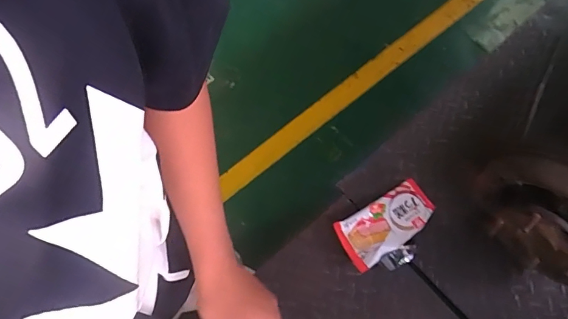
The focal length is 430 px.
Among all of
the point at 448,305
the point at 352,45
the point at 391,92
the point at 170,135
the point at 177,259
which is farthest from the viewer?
the point at 352,45

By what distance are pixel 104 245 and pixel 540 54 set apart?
94.6 centimetres

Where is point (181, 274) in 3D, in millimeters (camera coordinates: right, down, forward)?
(-122, 137, 509)

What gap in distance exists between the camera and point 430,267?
746mm

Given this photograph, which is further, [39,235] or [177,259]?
[177,259]

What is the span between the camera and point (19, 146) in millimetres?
203

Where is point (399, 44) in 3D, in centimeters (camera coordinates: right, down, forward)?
(45.0, -45.1, 165.9)

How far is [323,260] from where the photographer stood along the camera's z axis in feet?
2.398

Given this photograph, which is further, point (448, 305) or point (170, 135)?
point (448, 305)

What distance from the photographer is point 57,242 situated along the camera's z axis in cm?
25.1

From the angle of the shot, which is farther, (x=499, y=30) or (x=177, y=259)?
(x=499, y=30)

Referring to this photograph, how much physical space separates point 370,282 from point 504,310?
0.216 metres

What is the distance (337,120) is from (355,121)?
0.067 metres

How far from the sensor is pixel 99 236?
27.8 cm

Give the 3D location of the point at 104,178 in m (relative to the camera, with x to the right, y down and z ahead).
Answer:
(-0.108, 0.012, 0.257)

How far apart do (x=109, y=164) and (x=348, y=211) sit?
0.566 metres

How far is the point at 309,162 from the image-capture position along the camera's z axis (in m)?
1.590

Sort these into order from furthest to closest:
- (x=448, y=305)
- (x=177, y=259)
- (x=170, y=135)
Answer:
(x=448, y=305) → (x=177, y=259) → (x=170, y=135)

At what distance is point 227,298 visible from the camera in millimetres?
447

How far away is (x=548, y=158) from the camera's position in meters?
0.582

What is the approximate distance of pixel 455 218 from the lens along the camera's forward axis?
2.513 ft

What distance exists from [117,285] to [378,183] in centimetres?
56.4

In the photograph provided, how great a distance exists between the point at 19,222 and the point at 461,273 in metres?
0.692
